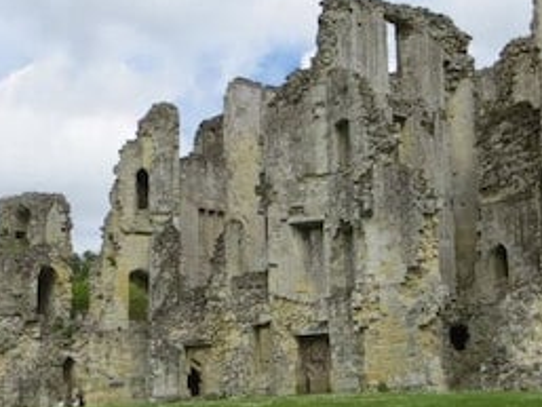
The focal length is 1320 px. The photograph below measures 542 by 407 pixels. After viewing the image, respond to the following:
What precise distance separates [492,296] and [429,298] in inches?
199

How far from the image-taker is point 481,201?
160 ft

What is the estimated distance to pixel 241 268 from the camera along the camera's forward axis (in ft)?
180

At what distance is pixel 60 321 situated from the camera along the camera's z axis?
55.0 metres

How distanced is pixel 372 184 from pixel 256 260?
1118 centimetres

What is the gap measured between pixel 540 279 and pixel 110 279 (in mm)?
21182

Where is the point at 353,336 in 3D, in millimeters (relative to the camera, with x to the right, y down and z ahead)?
(2782, 4490, 44359)

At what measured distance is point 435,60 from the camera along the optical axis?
5318cm

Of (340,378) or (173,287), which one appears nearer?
(340,378)

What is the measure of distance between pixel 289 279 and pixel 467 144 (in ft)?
35.9

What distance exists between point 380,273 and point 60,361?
54.5 feet

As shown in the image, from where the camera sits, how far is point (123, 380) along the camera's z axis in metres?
54.8

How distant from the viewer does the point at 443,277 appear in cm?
5080

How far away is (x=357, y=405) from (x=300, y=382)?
19254mm

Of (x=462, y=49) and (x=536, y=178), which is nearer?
(x=536, y=178)

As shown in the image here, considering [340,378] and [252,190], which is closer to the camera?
[340,378]

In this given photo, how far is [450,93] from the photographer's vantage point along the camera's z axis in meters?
54.1

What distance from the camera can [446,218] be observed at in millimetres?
52149

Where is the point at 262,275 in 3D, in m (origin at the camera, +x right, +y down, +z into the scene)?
(-0.31, 2.68, 49.15)

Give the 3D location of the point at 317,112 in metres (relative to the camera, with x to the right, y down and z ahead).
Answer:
(1.69, -3.29, 47.85)

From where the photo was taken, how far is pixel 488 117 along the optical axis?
49.9m
